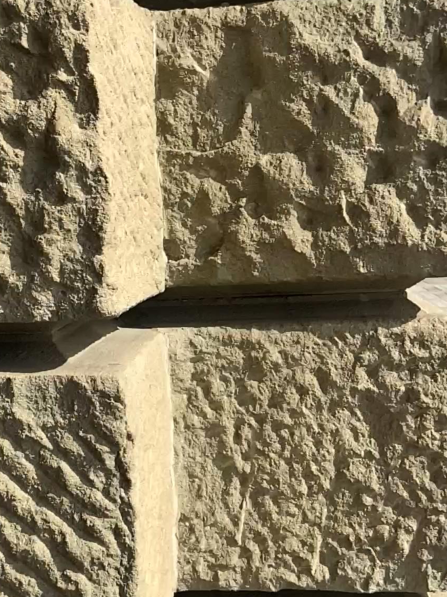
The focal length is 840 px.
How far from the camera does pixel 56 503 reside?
1039 mm

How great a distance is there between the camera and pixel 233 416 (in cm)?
139

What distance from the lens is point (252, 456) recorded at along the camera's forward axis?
1.39 m

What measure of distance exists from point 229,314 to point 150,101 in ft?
1.33

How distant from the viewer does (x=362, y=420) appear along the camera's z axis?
4.51 feet

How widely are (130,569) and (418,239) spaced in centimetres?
66

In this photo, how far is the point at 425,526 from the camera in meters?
1.38

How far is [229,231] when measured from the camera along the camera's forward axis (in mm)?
1349

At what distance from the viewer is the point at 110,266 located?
104cm

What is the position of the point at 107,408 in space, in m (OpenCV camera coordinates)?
(-0.14, 0.13, 1.02)

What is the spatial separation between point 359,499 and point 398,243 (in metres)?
0.42

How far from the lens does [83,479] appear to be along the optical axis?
103 cm

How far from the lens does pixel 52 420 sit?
1027 millimetres

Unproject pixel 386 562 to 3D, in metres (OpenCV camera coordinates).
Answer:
(0.27, 0.43, 1.39)

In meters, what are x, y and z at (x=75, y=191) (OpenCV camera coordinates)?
(-0.18, -0.13, 0.99)

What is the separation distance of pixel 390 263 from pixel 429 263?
6cm
